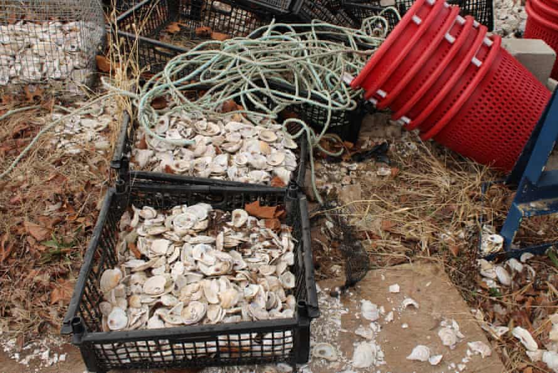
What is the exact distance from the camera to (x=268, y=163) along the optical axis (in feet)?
8.48

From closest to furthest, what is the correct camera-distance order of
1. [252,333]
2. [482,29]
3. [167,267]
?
[252,333] → [167,267] → [482,29]

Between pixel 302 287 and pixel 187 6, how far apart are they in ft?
8.45

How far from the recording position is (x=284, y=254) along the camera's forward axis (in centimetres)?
224

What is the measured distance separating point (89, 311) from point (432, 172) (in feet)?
6.66

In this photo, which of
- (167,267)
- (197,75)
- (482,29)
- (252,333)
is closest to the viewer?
(252,333)

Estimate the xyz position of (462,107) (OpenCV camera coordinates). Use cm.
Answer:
(96, -41, 262)

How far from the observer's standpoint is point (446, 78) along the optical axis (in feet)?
8.35

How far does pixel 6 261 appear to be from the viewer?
2.33 m

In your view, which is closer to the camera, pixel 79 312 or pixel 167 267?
pixel 79 312

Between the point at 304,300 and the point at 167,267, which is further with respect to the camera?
the point at 167,267

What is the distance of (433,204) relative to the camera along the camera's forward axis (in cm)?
279

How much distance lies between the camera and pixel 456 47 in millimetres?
2475

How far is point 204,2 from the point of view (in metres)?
3.73

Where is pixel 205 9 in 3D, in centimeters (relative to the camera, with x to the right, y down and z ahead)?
(-54, -131, 370)

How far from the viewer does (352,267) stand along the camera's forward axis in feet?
7.89

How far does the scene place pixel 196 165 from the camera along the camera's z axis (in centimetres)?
254

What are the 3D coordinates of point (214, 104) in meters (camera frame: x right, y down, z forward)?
(-0.36, -0.46, 2.78)

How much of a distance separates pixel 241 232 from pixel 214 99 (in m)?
0.98

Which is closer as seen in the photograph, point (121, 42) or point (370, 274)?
point (370, 274)

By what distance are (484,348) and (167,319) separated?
1339mm

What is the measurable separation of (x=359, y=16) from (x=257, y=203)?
1.97 metres

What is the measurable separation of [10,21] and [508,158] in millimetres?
3352
